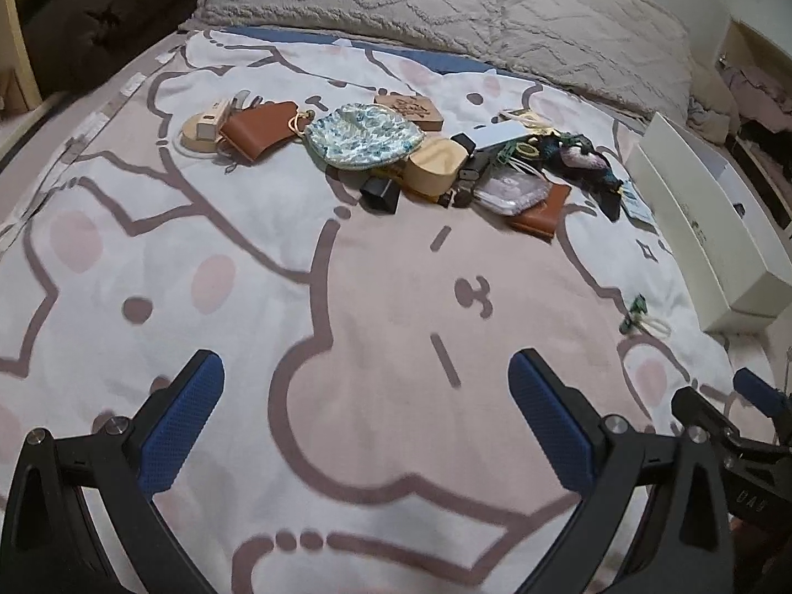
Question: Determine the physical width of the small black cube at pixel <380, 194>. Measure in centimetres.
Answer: 3.4 centimetres

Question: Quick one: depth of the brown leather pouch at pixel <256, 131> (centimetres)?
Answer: Around 28.3 centimetres.

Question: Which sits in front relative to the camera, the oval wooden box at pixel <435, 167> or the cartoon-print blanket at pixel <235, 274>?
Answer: Going with the cartoon-print blanket.

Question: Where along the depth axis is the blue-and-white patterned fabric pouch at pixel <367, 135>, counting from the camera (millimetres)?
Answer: Approximately 309 millimetres.

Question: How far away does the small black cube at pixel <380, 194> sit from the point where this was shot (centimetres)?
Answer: Looks like 26.8 centimetres.

